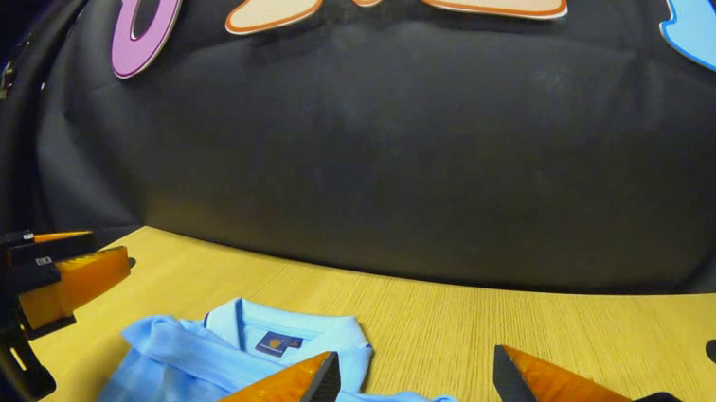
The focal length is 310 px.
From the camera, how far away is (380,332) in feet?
0.882

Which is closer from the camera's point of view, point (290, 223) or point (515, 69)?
point (515, 69)

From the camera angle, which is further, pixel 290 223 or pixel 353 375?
pixel 290 223

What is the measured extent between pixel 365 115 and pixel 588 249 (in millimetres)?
294

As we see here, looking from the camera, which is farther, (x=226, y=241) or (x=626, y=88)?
(x=226, y=241)

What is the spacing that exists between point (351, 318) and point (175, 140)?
14.20 inches

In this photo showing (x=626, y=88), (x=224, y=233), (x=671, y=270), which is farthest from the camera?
(x=224, y=233)

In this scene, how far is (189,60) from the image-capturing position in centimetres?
32.0

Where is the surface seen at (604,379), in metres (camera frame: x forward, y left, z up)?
(0.153, -0.208, -0.179)

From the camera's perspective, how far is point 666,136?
0.183 m

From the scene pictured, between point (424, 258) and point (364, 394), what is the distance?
0.191 meters

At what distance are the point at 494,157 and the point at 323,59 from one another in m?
0.205

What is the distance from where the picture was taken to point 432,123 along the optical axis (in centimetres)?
27.2

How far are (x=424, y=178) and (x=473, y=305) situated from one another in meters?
0.166

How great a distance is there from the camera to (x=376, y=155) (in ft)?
0.994

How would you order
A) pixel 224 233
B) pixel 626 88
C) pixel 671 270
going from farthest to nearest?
pixel 224 233
pixel 671 270
pixel 626 88

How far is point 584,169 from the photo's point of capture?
0.769ft

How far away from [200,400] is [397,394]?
168mm

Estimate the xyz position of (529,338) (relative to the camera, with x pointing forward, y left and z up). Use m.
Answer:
(0.231, -0.162, -0.151)

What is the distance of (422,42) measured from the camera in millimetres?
244

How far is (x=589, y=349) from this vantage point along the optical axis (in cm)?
19.4

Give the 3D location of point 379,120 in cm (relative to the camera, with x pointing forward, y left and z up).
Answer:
(28.7, -1.8, 8.9)

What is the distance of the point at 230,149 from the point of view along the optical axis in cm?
35.6
